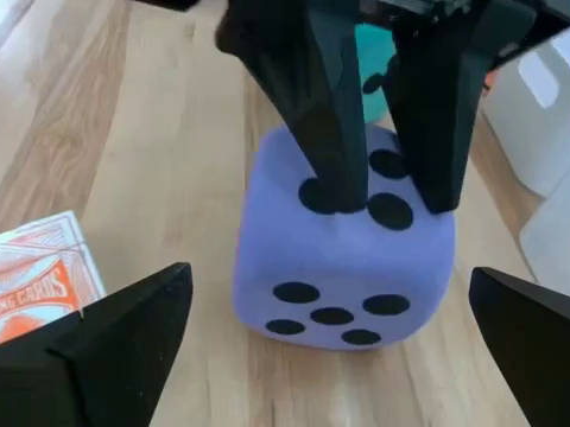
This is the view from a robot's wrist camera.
Prompt: What depth does the camera see point (393, 288) at?
Options: 13.1 cm | 25.2 cm
Response: 13.1 cm

Prompt: distance point (49, 260) and point (393, 288)
Options: 14.5 cm | 7.2 cm
Response: 14.5 cm

Prompt: Between point (524, 285) and point (84, 300), how far is it?
Options: 7.8 cm | 11.1 cm | 22.6 cm | 15.8 cm
Response: 15.8 cm

Prompt: depth check: point (49, 260) vs point (463, 106), which is farther
Options: point (463, 106) | point (49, 260)
Response: point (49, 260)

